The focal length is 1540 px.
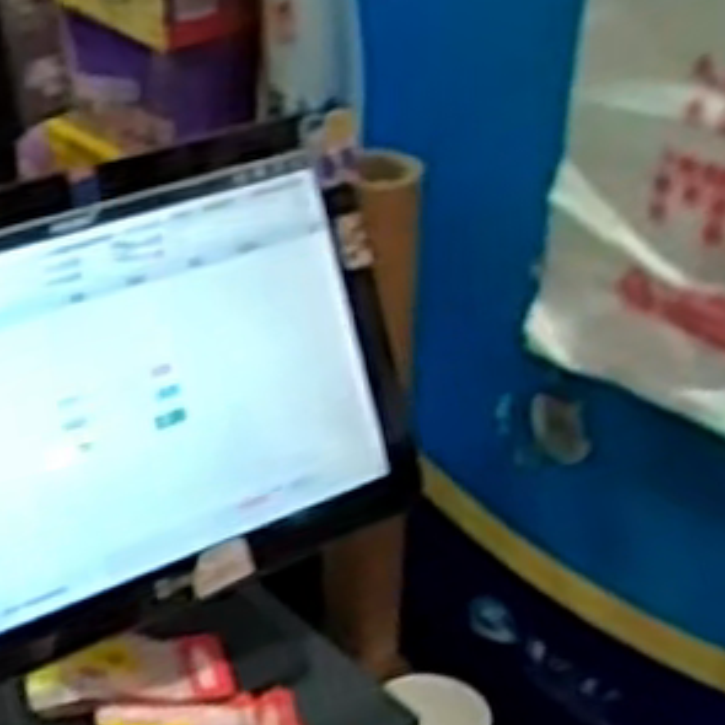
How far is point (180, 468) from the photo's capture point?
0.708 metres

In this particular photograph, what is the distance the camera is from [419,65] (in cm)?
89.6

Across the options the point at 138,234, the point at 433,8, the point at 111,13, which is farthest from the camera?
the point at 111,13

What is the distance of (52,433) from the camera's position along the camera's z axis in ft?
2.202

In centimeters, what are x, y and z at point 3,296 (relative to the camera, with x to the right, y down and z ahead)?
(-15.3, -2.8, 65.9)

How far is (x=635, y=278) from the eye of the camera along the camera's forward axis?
2.488 feet

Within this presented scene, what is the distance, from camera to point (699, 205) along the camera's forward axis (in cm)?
72.4

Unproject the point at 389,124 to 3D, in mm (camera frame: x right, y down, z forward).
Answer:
(15, -139, 932)

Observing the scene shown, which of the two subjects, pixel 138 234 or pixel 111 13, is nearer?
pixel 138 234

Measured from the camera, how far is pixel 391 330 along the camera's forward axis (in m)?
0.783

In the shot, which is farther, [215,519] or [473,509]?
[473,509]

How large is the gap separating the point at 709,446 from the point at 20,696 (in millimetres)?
365

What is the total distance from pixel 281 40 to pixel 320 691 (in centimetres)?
43.3

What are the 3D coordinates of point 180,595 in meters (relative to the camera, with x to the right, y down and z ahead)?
(-0.085, 0.109, 0.711)

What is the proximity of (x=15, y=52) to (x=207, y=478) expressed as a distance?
21.8 centimetres

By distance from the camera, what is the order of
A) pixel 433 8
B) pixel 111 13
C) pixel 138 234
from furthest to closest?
1. pixel 111 13
2. pixel 433 8
3. pixel 138 234

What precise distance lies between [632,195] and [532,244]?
0.083 m

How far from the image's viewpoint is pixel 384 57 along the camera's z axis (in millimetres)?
922

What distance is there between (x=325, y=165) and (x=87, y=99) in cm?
42.9

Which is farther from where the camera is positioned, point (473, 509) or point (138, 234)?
point (473, 509)

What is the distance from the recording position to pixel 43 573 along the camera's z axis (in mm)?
661

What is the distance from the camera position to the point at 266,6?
3.313ft

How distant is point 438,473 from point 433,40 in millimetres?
261
